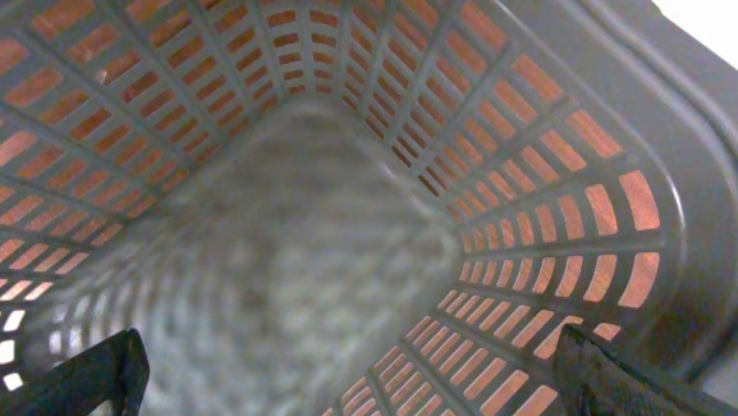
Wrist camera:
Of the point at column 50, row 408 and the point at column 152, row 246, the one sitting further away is the point at column 152, row 246.
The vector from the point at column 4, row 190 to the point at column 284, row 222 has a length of 20.3 cm.
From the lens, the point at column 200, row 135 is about 33.6 cm away.
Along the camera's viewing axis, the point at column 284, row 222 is 38.3 cm out.
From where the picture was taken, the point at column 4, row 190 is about 23.4 cm away.
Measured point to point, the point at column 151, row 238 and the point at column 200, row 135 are 11.1 cm apart.
